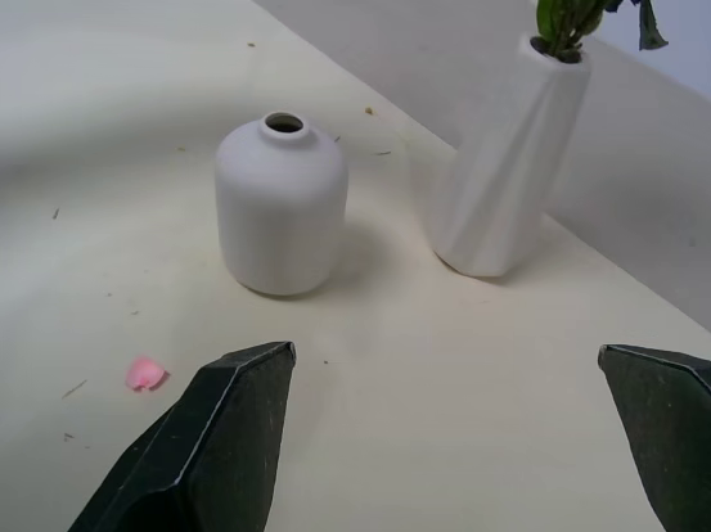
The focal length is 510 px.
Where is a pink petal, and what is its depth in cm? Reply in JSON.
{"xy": [145, 374], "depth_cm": 25.6}
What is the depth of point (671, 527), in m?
0.08
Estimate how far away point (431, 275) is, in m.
0.35
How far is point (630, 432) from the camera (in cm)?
9.2
